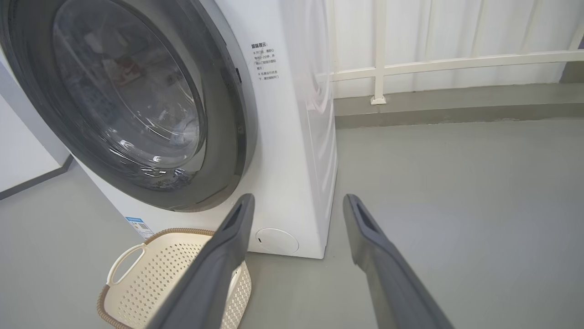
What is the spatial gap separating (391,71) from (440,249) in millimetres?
804

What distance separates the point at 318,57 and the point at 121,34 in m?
0.330

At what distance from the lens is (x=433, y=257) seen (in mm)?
499

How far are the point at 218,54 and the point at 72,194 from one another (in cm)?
129.6

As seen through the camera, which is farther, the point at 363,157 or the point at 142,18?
the point at 363,157

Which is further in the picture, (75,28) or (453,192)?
(453,192)

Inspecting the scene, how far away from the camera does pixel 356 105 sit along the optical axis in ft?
3.700

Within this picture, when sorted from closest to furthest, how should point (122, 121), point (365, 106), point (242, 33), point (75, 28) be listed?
point (242, 33), point (75, 28), point (122, 121), point (365, 106)

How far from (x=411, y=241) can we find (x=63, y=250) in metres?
1.115

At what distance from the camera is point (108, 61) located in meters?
0.370

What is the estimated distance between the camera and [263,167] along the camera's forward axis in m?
0.395

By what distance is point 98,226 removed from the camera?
2.674 feet

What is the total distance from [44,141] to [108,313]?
1.325m

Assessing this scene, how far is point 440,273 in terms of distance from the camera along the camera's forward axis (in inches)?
18.48

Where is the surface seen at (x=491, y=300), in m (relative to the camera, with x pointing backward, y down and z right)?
(-0.407, 0.253, 0.378)

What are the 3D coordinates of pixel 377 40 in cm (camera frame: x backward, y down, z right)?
(-93.0, -53.1, 36.2)

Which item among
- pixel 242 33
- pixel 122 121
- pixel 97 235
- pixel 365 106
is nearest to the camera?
pixel 242 33

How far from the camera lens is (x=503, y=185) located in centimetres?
62.7

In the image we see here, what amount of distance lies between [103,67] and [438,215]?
2.661 ft

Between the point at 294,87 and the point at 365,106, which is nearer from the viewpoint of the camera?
the point at 294,87

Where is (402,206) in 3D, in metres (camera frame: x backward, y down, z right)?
(-0.640, 0.114, 0.317)

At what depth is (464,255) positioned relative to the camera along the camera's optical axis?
1.604 feet

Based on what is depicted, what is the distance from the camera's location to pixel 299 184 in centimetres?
39.6
